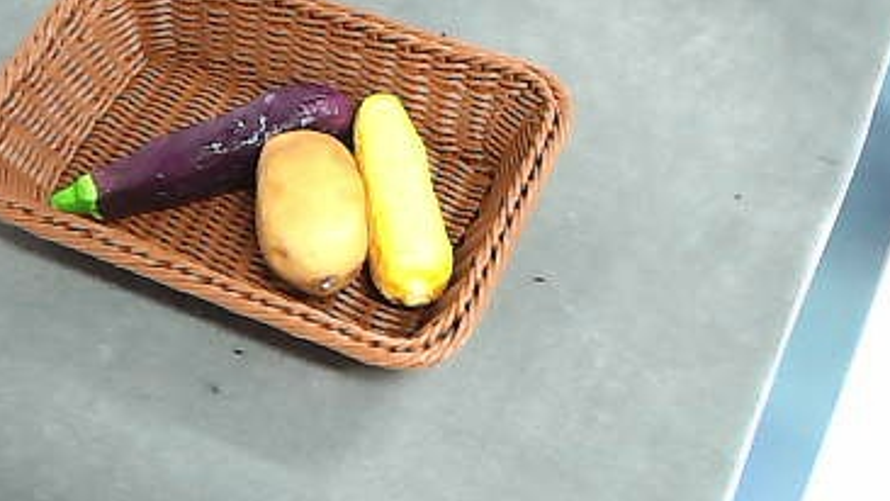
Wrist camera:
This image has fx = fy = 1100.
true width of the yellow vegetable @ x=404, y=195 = 4 centimeters
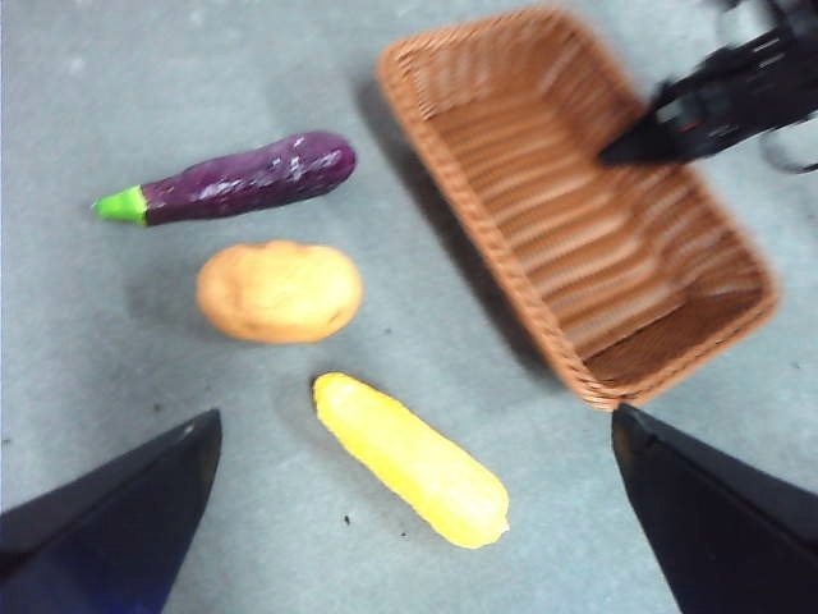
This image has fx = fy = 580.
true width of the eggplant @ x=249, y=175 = 4 centimeters
